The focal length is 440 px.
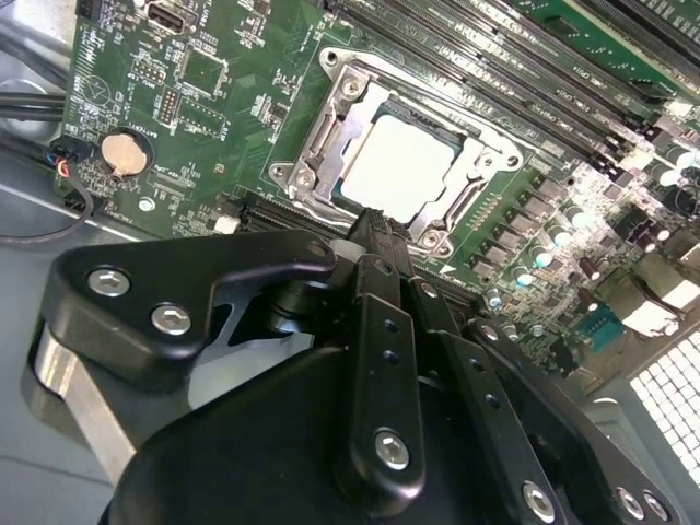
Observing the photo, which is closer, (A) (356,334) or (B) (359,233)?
(A) (356,334)

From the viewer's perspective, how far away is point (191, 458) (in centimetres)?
5.5

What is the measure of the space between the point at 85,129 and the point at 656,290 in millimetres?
285

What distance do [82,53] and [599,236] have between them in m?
0.256

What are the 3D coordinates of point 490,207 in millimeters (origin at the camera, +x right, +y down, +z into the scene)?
(70, -26, 214)

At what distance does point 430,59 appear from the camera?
0.176 meters

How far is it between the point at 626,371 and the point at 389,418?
8.77 inches

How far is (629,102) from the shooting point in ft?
0.597

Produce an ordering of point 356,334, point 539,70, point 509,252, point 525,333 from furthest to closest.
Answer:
1. point 525,333
2. point 509,252
3. point 539,70
4. point 356,334

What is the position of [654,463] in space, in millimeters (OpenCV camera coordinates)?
(145, 96, 203)

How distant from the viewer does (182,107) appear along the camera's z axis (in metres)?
0.190

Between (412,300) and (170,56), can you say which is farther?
(170,56)

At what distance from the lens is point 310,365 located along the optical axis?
0.264ft

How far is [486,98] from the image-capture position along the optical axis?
0.184 meters

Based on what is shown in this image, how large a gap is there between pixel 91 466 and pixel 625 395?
248mm

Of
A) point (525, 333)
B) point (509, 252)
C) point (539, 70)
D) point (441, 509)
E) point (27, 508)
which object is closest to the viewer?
point (441, 509)

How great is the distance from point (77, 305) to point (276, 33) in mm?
147

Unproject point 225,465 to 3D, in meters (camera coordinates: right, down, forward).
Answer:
(-0.016, 0.027, 0.057)

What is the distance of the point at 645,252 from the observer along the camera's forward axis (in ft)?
0.749

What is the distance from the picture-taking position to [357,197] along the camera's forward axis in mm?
204

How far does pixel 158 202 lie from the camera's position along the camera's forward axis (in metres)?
0.216

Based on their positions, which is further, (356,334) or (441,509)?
(356,334)

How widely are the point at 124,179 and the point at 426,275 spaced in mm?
159
